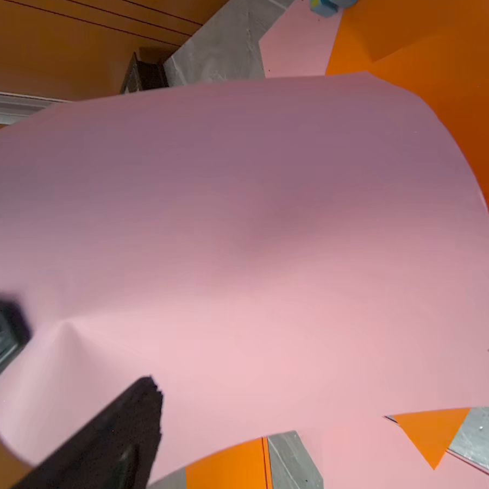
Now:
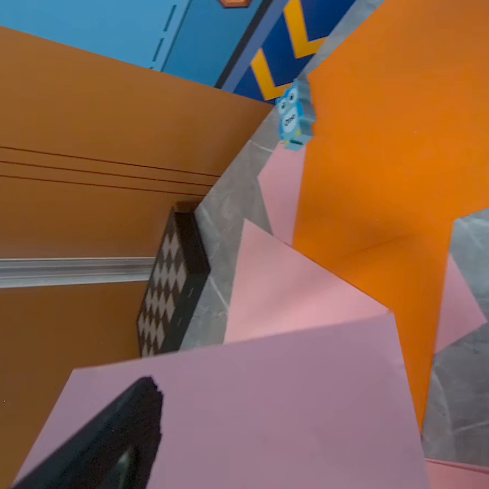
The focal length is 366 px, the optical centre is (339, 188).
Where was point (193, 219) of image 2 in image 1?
[162, 74]
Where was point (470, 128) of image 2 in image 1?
out of view
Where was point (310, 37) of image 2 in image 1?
out of view
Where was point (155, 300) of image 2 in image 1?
hidden
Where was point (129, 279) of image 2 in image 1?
hidden
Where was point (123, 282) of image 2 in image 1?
hidden
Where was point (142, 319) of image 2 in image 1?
hidden
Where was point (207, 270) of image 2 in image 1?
hidden
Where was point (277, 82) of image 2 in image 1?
out of view
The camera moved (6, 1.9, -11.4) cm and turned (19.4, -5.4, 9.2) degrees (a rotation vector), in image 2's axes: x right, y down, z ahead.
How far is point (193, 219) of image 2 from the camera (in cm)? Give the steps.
Same point in image 1: (162, 74)
Lens distortion: small, but non-square pixels can throw off triangulation
Estimated depth: about 69.6 cm
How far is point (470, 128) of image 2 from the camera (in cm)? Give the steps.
Same point in image 1: out of view, so can't triangulate
Estimated depth: about 27.3 cm
